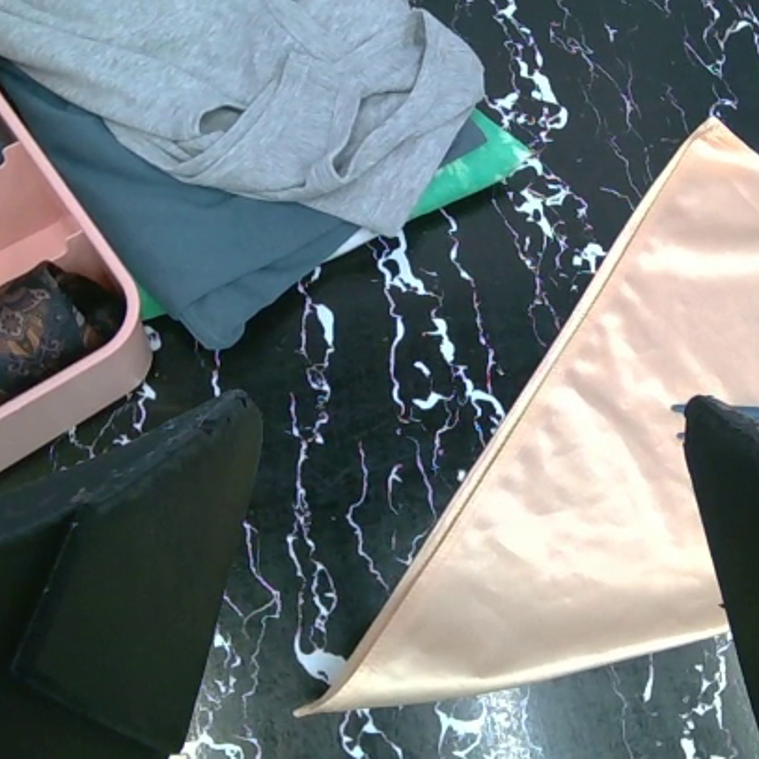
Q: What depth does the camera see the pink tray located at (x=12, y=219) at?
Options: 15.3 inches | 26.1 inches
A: 15.3 inches
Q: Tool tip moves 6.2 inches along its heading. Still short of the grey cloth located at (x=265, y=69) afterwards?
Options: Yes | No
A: Yes
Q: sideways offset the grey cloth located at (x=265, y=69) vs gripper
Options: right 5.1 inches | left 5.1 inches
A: left 5.1 inches
